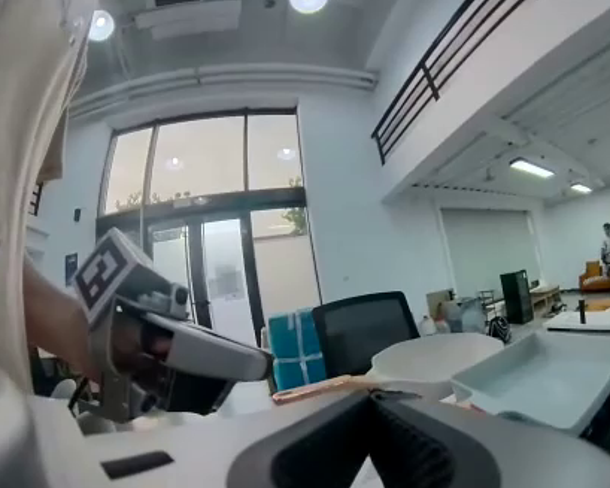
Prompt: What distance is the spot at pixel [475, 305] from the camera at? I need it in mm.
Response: 2782 millimeters or so.

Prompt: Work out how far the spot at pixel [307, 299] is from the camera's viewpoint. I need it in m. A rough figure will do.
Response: It's 3.44 meters away.

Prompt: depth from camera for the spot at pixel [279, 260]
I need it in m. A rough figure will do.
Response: 3.57 meters.

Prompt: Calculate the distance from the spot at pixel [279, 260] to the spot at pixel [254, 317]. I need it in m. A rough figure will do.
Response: About 0.94 meters.

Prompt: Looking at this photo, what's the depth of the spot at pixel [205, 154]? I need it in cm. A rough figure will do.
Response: About 386 centimeters from the camera.

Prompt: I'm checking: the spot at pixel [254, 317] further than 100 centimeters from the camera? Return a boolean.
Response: true

